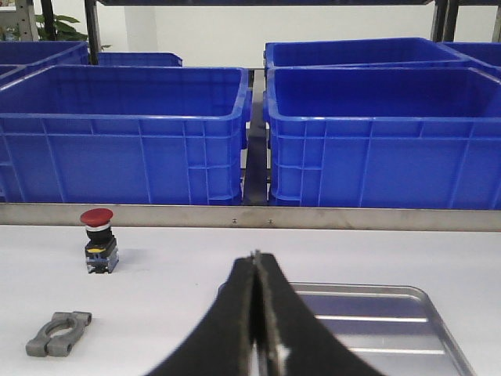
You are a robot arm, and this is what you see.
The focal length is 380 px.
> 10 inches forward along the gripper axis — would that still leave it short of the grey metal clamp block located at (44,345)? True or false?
false
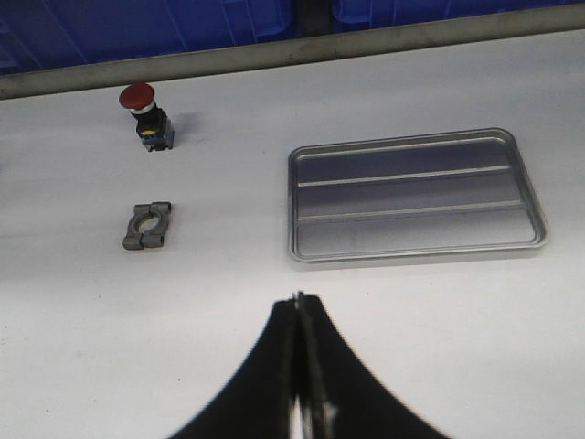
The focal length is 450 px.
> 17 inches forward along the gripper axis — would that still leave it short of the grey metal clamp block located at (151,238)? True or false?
false
